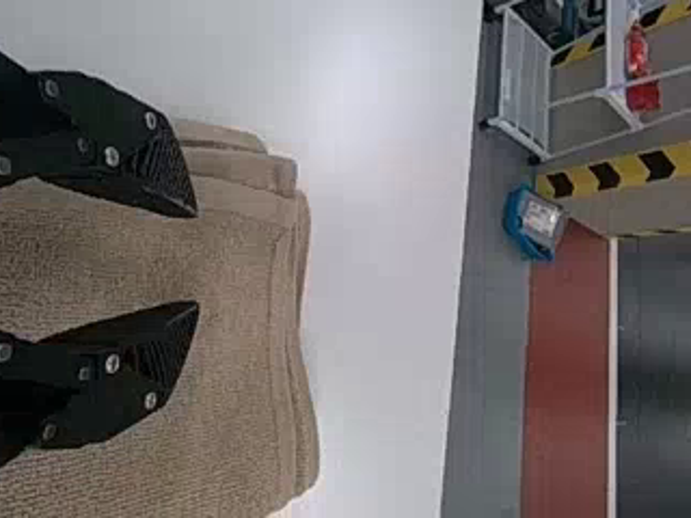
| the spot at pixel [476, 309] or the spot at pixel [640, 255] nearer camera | the spot at pixel [476, 309] |
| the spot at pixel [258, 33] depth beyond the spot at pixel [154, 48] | 0.04 meters |
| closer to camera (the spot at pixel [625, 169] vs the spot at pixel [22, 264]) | the spot at pixel [22, 264] |
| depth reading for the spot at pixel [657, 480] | 2.72 meters |
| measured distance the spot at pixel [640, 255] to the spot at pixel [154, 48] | 3.25 meters |
